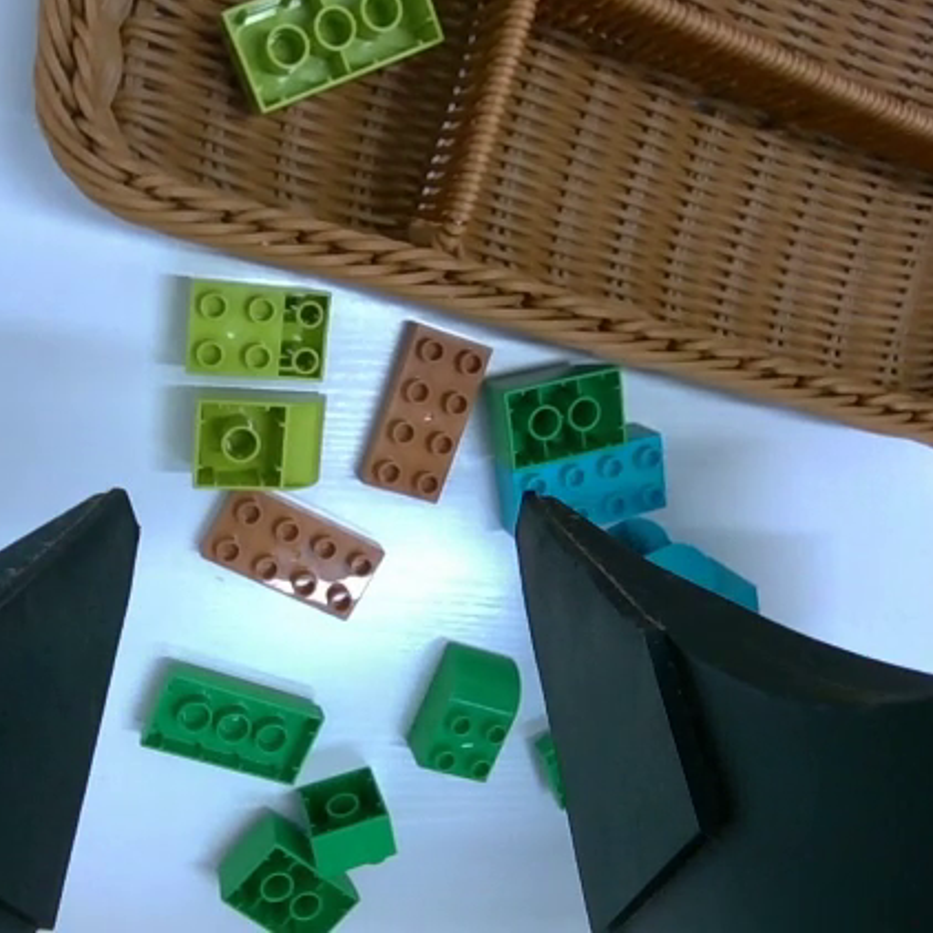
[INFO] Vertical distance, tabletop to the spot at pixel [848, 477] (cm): 0.0
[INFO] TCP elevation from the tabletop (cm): 17.0
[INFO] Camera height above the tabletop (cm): 30.9
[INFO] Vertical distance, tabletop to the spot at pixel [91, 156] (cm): 6.0
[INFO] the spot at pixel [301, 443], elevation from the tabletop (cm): 1.7
